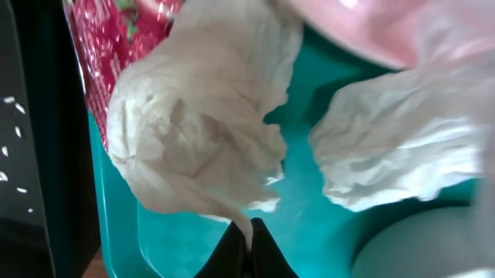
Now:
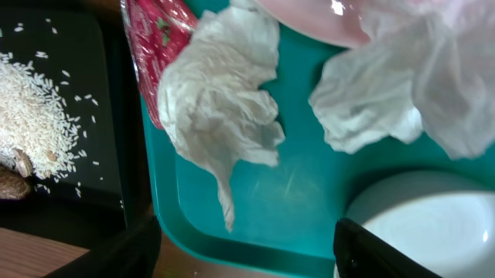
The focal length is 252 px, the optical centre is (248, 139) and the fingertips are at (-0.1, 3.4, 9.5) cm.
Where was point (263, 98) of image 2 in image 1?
[270, 134]
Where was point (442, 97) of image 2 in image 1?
out of view
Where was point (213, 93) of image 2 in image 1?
[206, 117]
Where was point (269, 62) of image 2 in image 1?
[282, 78]
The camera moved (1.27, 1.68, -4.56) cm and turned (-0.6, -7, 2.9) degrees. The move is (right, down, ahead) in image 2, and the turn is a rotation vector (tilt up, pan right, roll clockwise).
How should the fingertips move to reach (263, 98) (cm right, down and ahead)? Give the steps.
Same point in image 1: (270, 134)
Lens distortion: small
Without the rotation = (270, 134) rotated by (0.6, 7, -2.9) degrees = (301, 129)
Disparity in x = 301 − 263 = 38 px
Pixels from centre = 301 − 248 = 53 px
Depth = (focal length × move right − pixels from centre × move ahead) ÷ disparity = (252 × 1.27 − 53 × (-4.56)) ÷ 38 = (320.04 − (-241.68)) ÷ 38 = 561.72 ÷ 38 = 14.8 cm
Right of the camera = (x − centre x) × depth ÷ focal length = (263 − 248) × 14.8 ÷ 252 = 0.9 cm
Down from the camera = (y − centre y) × depth ÷ focal length = (98 − 139) × 14.8 ÷ 252 = -2.4 cm
Offset = (right, down, depth) − fingertips = (0.9, -2.4, 14.8) − (-0.1, 3.4, 9.5) = (1.0, -5.8, 5.3) cm
If I closed now, would that point be between the fingertips? no
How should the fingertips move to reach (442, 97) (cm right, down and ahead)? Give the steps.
Same point in image 1: out of view, so can't triangulate
Estimated depth ≈ 11.1 cm
Right of the camera = (x − centre x) × depth ÷ focal length = (442 − 248) × 11.1 ÷ 252 = 8.5 cm
Down from the camera = (y − centre y) × depth ÷ focal length = (97 − 139) × 11.1 ÷ 252 = -1.8 cm
Offset = (right, down, depth) − fingertips = (8.5, -1.8, 11.1) − (-0.1, 3.4, 9.5) = (8.6, -5.2, 1.6) cm
If I closed now, would that point be between the fingertips? no
